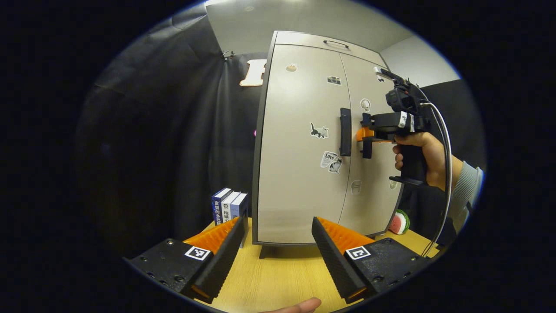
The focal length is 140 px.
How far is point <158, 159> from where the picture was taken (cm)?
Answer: 39.8 centimetres
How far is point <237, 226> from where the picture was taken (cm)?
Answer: 12.3 centimetres
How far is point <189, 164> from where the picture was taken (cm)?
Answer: 60.5 centimetres
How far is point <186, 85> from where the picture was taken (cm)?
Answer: 46.7 centimetres
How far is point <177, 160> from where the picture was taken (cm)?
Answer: 51.2 centimetres
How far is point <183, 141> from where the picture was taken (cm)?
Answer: 54.9 centimetres
